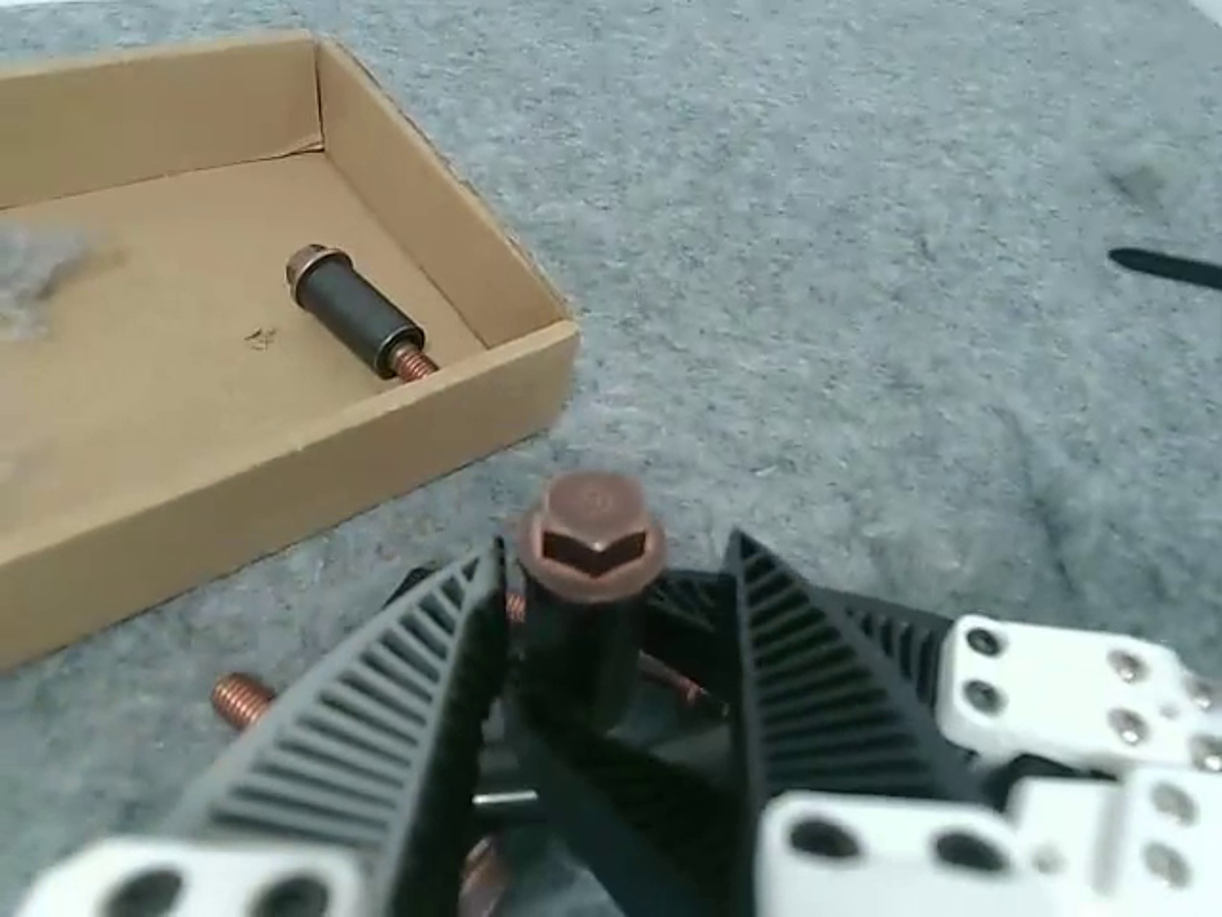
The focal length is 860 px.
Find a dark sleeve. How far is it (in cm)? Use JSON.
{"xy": [575, 650], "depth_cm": 11.5}
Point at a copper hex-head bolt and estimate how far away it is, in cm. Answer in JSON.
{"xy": [590, 537], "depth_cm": 10.7}
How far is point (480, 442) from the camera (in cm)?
22.0
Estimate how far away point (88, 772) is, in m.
0.174
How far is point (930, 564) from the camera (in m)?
0.228
